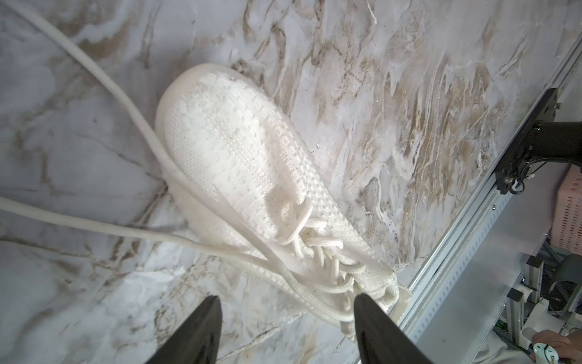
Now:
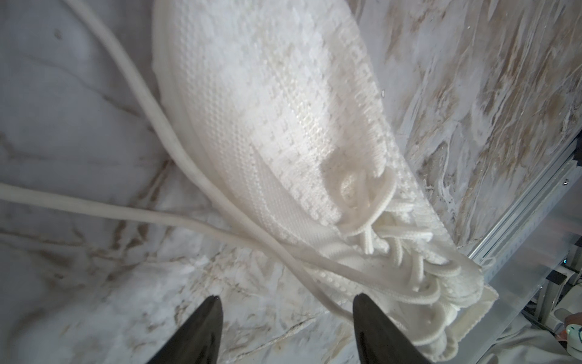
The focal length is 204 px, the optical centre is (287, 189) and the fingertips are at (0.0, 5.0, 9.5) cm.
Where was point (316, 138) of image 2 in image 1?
[261, 179]
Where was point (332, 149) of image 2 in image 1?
[272, 186]
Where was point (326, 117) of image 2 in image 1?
[266, 165]
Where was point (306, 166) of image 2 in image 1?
[253, 198]
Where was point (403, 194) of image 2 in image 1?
[324, 216]
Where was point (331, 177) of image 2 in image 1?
[273, 205]
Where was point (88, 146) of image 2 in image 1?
[104, 186]
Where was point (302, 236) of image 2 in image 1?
[253, 247]
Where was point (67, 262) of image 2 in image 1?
[76, 270]
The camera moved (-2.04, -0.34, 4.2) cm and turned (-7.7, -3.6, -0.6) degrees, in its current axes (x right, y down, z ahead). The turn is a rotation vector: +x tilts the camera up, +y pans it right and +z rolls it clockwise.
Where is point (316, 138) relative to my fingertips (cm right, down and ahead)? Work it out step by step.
Same point in image 1: (261, 179)
Lens distortion: small
With the camera's turn undone = (261, 179) rotated by (7.7, 3.6, 0.6) degrees = (274, 151)
Disparity in x = 274 - 316 = -42 px
Pixels from centre = 274 - 287 = -13 px
Depth = (focal length · move right - pixels from centre · move ahead) / disparity = (204 · (-2.04) - (-13) · 4.2) / (-42) = (-416.16 - (-54.6)) / (-42) = -361.56 / (-42) = 8.6 cm
Right of the camera ≈ 1.2 cm
Down from the camera ≈ -2.0 cm
From the fingertips = (right, down, depth) - fingertips = (1.2, -2.0, 8.6) - (0.0, 5.0, 9.5) = (1.2, -7.0, -0.9) cm
Between the fingers? no
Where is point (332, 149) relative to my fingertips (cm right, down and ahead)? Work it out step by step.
Same point in image 1: (272, 186)
Lens distortion: small
With the camera's turn undone = (272, 186) rotated by (7.7, 3.6, 0.6) degrees = (285, 158)
Disparity in x = 285 - 332 = -47 px
Pixels from centre = 285 - 287 = -2 px
Depth = (focal length · move right - pixels from centre · move ahead) / disparity = (204 · (-2.04) - (-2) · 4.2) / (-47) = (-416.16 - (-8.4)) / (-47) = -407.76 / (-47) = 8.7 cm
Right of the camera = (x - centre x) · depth / focal length = (332 - 287) · 8.7 / 204 = 1.9 cm
Down from the camera = (y - centre y) · depth / focal length = (149 - 189) · 8.7 / 204 = -1.7 cm
From the fingertips = (right, down, depth) - fingertips = (1.9, -1.7, 8.7) - (0.0, 5.0, 9.5) = (1.9, -6.7, -0.8) cm
Between the fingers? no
